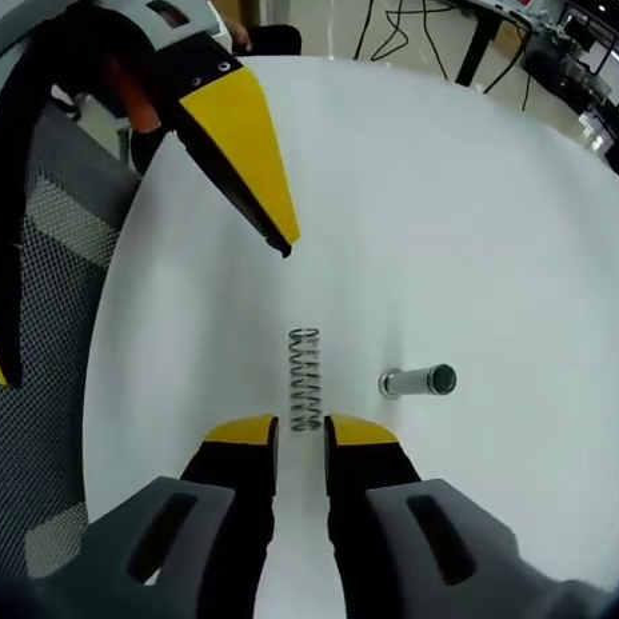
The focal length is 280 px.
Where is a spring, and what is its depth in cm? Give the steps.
Location: (304, 391)
Endpoints: (303, 328), (306, 430)
Apparent size = √((306 - 303)² + (430 - 328)²) = 102 px
Physical size ≈ 5.3 cm
Depth = focal length · physical size / apparent size = 280 · 5.3 / 102 = 14.5 cm
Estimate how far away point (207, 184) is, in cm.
18.5
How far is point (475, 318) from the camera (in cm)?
15.0
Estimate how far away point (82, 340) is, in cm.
16.2
